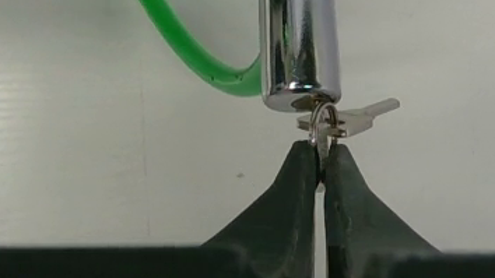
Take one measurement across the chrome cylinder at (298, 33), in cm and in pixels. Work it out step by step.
Actual size ≈ 2.1 cm
Endpoints: (262, 35), (336, 31)
Apparent size = sqrt((336 - 262)^2 + (35 - 31)^2) = 74 px
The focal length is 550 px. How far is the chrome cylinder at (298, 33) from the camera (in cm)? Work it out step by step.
Distance = focal length * actual size / apparent size = 550 * 2.1 / 74 = 15.6 cm
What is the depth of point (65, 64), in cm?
28.2
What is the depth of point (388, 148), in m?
0.382
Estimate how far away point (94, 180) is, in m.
0.291
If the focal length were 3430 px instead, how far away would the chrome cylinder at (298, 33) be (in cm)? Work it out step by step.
Distance = focal length * actual size / apparent size = 3430 * 2.1 / 74 = 97.3 cm
